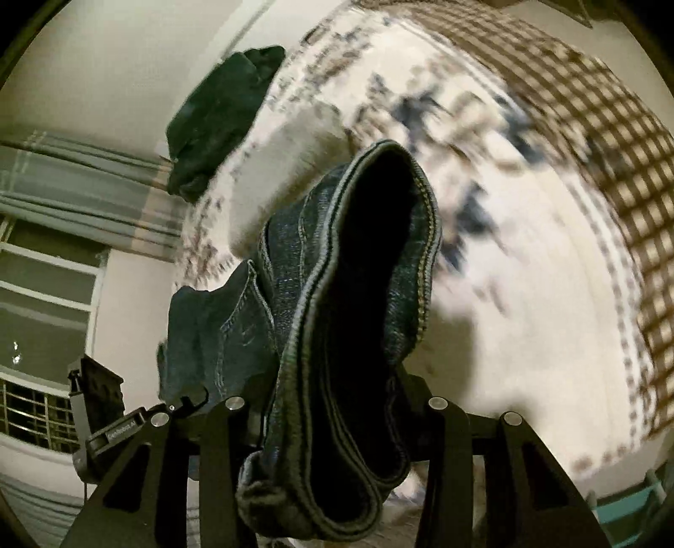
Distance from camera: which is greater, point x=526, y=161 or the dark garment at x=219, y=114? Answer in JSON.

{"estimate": "dark garment at x=219, y=114"}

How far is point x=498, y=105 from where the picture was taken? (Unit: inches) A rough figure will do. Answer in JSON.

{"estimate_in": 9}

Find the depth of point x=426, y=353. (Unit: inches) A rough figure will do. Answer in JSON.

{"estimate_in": 10}

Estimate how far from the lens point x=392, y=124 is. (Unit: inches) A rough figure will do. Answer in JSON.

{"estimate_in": 14}

